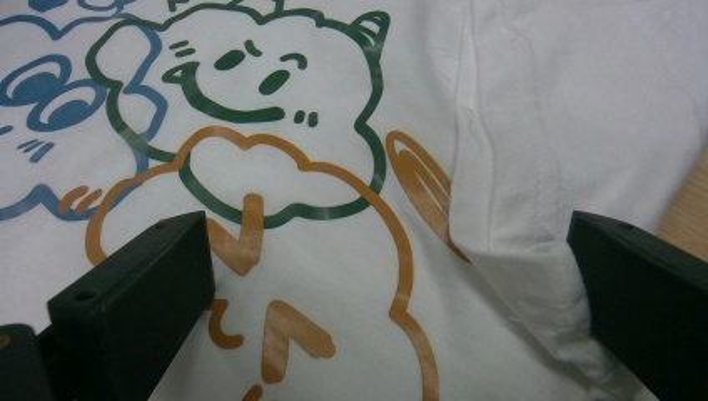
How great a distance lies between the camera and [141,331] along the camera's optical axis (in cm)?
6.1

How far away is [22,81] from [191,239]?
0.374ft

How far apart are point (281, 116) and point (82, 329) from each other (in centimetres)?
8.6

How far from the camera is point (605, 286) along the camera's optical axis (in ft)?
0.238

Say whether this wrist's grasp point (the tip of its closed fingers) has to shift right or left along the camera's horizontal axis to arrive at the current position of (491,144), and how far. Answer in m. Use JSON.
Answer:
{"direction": "right", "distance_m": 0.036}

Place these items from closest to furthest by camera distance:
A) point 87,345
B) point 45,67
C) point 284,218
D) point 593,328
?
point 87,345 < point 593,328 < point 284,218 < point 45,67

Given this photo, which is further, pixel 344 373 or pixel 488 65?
pixel 488 65

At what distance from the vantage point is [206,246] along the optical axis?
8.2cm

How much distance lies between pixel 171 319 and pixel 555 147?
118 millimetres

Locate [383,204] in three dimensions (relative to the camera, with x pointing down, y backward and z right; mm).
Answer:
(1, -108, 9)

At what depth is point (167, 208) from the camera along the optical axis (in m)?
0.108

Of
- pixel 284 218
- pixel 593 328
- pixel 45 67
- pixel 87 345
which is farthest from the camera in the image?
pixel 45 67

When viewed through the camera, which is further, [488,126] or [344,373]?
[488,126]

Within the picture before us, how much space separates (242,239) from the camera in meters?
0.103

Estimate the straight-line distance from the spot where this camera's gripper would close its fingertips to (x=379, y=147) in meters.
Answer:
0.024

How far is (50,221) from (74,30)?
8.5cm

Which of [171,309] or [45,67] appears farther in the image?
[45,67]

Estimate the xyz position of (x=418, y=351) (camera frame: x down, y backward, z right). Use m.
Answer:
(0.038, -0.090, 0.016)

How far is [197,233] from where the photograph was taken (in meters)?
0.078

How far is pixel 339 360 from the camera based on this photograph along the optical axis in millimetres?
89

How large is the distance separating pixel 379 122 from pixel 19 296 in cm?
11.3

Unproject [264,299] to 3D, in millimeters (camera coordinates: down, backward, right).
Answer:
(26, -96, -23)

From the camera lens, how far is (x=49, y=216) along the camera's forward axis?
0.106 m

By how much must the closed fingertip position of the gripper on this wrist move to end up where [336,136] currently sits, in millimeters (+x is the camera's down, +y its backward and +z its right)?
(-28, -7, -14)

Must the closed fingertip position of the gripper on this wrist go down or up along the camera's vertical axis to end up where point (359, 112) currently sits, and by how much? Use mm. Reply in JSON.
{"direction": "up", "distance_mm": 36}

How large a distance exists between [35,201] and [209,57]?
0.073m

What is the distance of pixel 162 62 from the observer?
13.4cm
